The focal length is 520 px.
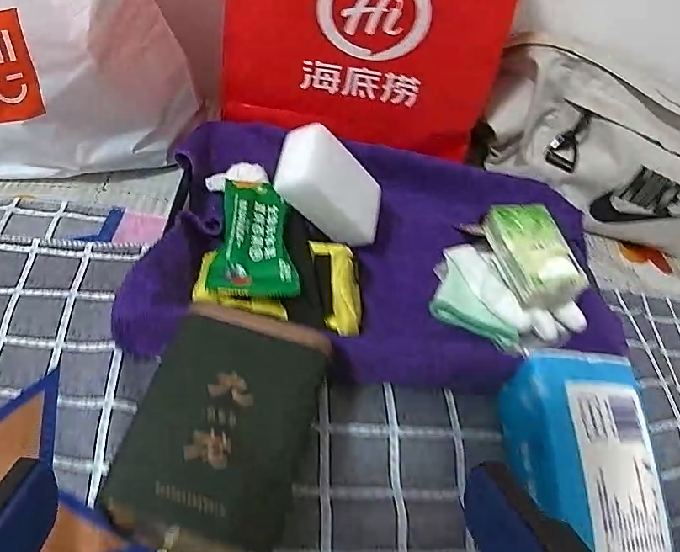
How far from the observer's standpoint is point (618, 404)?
11.06 inches

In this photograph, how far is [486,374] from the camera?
315 millimetres

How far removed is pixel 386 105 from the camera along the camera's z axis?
1.382 feet

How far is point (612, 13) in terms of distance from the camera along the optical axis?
47.0 centimetres

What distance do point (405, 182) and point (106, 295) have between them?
0.884 ft

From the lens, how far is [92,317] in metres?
0.30

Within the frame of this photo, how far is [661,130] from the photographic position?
43.2 centimetres

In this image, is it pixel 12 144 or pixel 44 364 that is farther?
pixel 12 144

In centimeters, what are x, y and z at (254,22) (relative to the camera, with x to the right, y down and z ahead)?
(-6.0, -19.9, 36.6)

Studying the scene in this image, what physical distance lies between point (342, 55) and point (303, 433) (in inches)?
11.62

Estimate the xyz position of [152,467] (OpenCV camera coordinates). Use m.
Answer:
(-0.077, 0.080, 0.196)

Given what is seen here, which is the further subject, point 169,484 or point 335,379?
point 335,379

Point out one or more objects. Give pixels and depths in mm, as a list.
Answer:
- dark green box (215, 448): 208 mm
- yellow pouch (337, 283): 324 mm
- purple towel (403, 241): 415 mm
- green sachet (257, 241): 332 mm
- white sponge block (327, 182): 331 mm

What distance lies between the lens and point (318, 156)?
1.069 feet

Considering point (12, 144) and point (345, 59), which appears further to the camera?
point (345, 59)

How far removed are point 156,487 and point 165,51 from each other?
0.32m

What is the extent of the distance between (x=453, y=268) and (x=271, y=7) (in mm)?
241

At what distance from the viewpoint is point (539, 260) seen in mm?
341
